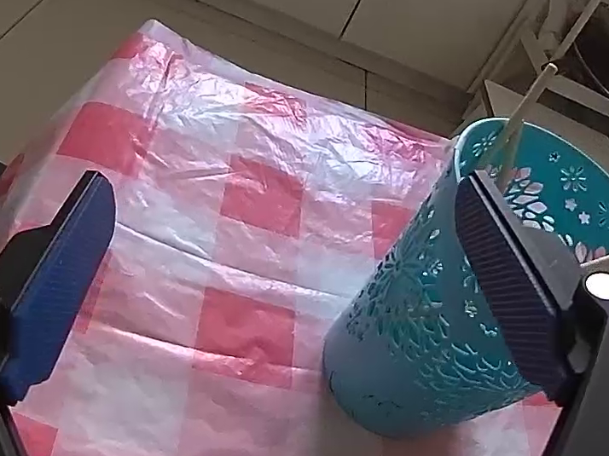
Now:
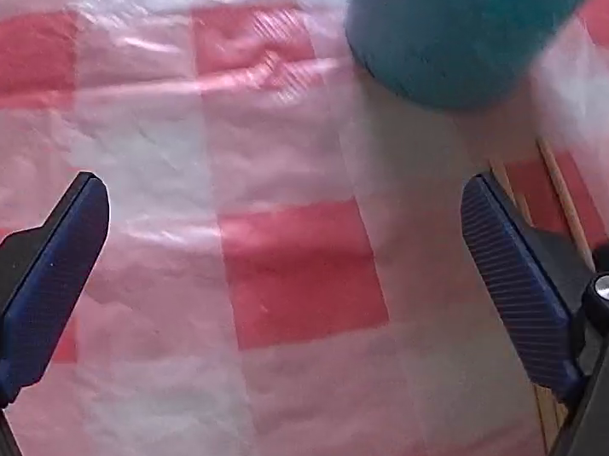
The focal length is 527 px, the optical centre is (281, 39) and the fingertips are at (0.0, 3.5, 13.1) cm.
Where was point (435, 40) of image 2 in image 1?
[392, 399]
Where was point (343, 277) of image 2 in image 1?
out of view
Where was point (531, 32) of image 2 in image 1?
[468, 411]
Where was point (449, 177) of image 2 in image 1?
out of view
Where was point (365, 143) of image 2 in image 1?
[306, 445]
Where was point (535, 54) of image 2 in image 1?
[465, 419]
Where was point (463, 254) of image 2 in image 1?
out of view
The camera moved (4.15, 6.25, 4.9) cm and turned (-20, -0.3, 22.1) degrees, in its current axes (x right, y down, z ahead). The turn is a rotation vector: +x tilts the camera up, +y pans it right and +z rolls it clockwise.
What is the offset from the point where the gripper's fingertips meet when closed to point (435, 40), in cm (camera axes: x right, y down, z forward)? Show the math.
In image 1: (392, 399)
Lens distortion: too large to triangulate
Depth ≈ 20.6 cm
Right of the camera ≈ 6.2 cm
Down from the camera ≈ 0.1 cm
Offset = (right, down, depth) - fingertips = (6.2, 0.1, 20.6) - (0.0, 3.5, 13.1) = (6.2, -3.4, 7.5) cm
Between the fingers? no
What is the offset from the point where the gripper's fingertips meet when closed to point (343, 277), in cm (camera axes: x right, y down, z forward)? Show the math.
In image 1: out of view, so can't triangulate
Depth ≈ 18.4 cm
Right of the camera ≈ 2.4 cm
Down from the camera ≈ 9.0 cm
Offset = (right, down, depth) - fingertips = (2.4, 9.0, 18.4) - (0.0, 3.5, 13.1) = (2.4, 5.5, 5.3) cm
Between the fingers? no
